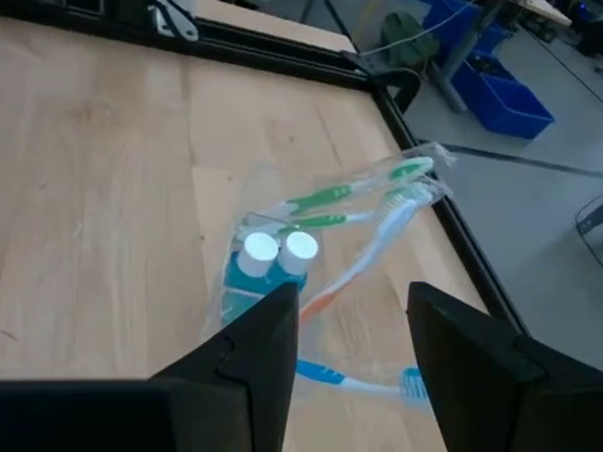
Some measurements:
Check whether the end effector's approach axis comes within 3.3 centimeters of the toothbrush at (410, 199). No
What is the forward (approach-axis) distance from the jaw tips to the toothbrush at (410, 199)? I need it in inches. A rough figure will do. Looks like 5 inches.
